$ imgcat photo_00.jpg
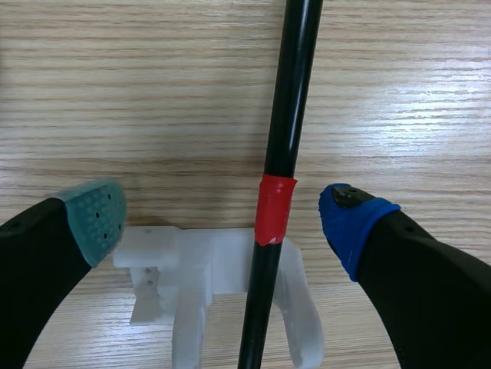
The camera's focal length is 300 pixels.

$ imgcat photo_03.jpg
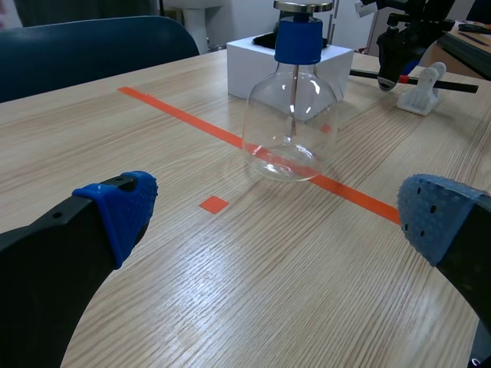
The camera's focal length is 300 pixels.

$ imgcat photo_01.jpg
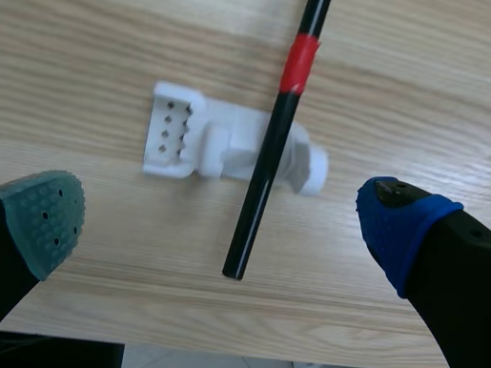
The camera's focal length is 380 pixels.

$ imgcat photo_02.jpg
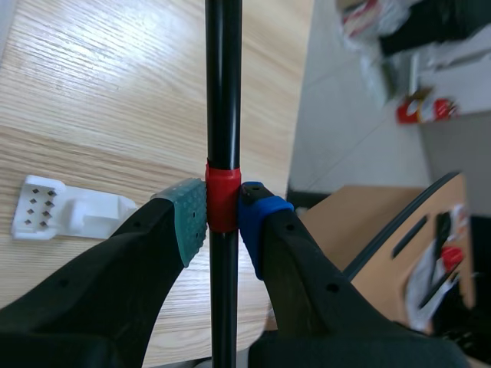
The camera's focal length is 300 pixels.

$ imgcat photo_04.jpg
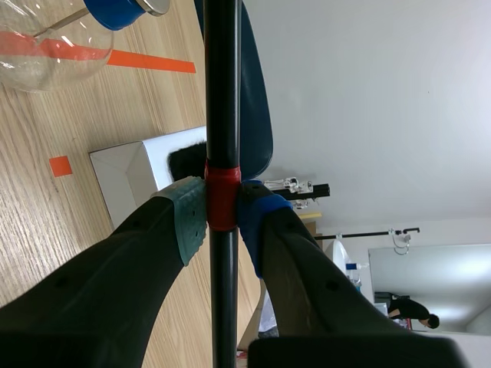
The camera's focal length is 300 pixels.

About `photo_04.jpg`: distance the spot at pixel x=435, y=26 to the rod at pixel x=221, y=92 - 135.2 cm
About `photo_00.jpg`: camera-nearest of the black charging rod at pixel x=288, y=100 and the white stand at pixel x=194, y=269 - the black charging rod
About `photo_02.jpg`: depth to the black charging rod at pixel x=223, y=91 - 10.4 cm
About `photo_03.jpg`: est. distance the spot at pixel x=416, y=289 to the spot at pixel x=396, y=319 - 3.3 cm
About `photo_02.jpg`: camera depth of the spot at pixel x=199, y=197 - 11.4 cm
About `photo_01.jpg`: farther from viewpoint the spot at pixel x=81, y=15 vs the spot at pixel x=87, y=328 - the spot at pixel x=87, y=328
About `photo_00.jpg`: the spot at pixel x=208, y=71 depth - 12.5 cm
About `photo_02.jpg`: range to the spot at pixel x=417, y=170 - 218.6 cm
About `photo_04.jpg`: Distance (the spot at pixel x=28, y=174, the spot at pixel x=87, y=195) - 6.3 cm
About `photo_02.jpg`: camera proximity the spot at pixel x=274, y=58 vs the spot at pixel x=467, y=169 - the spot at pixel x=274, y=58
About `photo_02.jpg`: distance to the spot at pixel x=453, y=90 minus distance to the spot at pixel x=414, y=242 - 133.7 cm
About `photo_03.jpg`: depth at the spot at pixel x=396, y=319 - 19.2 cm
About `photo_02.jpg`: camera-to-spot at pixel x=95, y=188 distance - 26.7 cm
